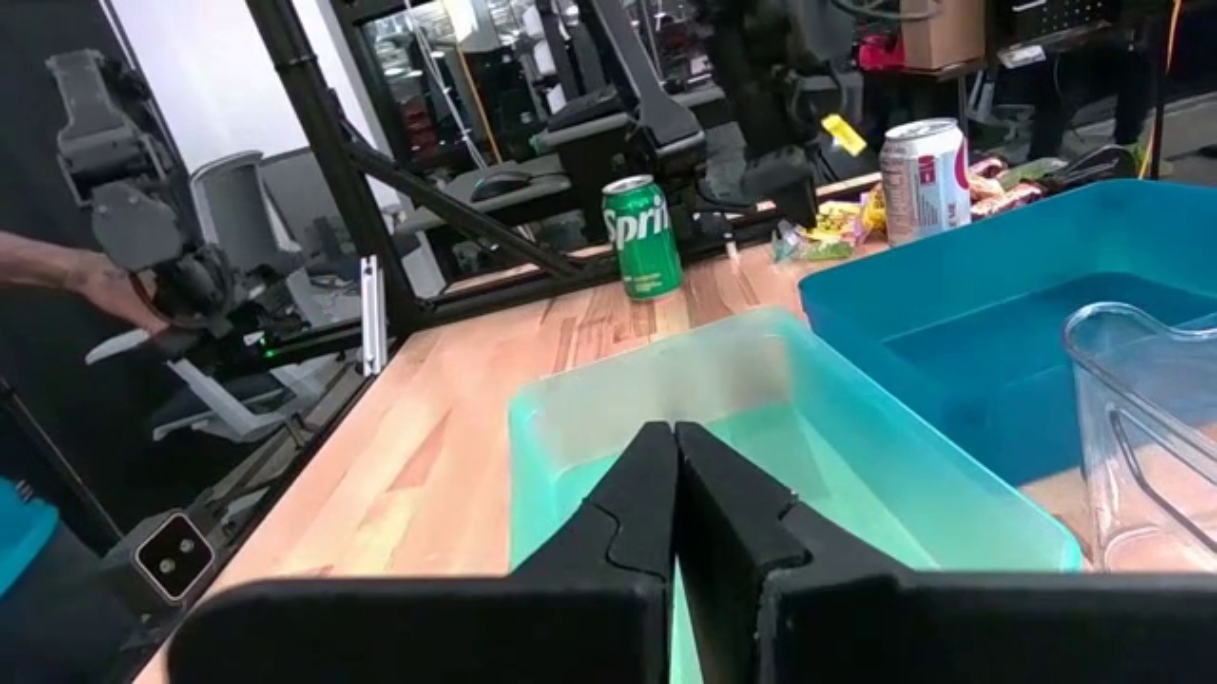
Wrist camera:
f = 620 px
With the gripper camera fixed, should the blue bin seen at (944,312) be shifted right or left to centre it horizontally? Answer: left
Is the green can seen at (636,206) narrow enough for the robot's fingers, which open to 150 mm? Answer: yep
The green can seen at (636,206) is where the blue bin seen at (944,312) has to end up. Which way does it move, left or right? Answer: left
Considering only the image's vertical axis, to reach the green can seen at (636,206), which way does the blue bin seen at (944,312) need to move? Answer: up
